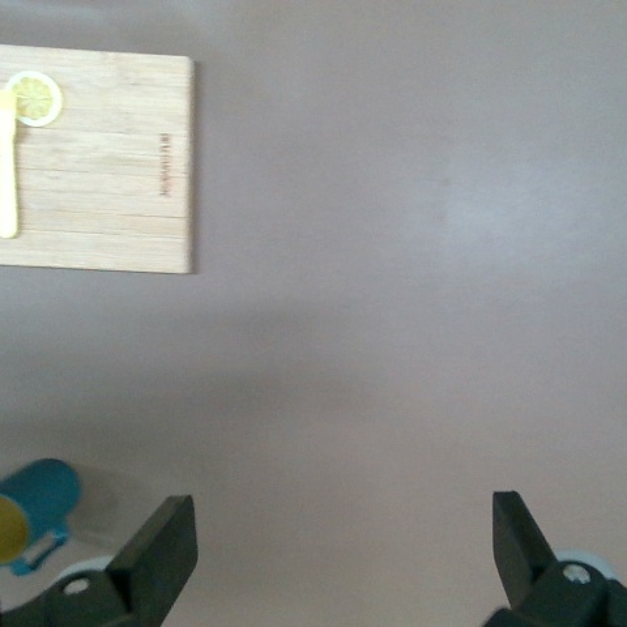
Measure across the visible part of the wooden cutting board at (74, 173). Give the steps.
Real span ≈ 23.9 cm
Opposite edges: (74, 267), (76, 49)
Span in pixels = sqrt((76 - 74)^2 + (267 - 49)^2) = 218 px
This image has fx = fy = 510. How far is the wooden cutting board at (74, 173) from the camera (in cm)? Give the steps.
Depth = focal length * real span / span in pixels = 510 * 23.9 / 218 = 55.9 cm
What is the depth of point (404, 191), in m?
0.587
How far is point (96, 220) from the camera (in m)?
0.574
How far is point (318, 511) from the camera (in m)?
0.633
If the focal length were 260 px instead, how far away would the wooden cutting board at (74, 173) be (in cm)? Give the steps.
Depth = focal length * real span / span in pixels = 260 * 23.9 / 218 = 28.5 cm
